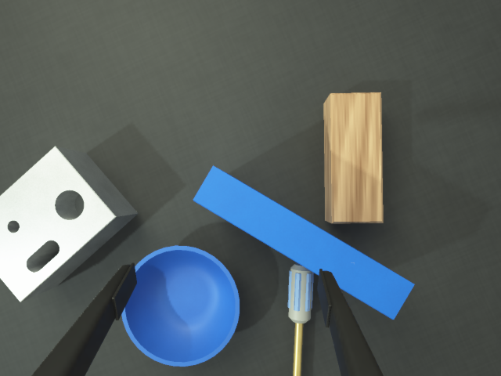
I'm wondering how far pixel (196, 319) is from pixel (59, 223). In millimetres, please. 120 mm
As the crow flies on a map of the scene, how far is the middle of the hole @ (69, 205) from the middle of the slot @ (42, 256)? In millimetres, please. 39 mm
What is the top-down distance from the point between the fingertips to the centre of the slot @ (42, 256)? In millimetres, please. 136 mm
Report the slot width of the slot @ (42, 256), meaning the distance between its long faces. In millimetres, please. 12 mm
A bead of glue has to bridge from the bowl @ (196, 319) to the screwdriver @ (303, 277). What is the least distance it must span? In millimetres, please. 38 mm
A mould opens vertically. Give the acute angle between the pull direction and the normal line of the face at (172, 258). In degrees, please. 53°
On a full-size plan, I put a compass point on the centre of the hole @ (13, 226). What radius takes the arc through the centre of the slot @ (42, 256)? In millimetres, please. 29 mm
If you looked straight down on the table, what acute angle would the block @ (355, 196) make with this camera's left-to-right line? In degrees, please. 90°
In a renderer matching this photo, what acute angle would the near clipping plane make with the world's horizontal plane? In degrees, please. 3°
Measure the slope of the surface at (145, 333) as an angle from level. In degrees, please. 63°
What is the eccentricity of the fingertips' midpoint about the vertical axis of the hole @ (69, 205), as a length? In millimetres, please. 119 mm
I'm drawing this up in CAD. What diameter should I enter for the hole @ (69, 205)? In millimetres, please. 20 mm
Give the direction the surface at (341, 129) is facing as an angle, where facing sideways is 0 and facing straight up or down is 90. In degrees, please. 90°
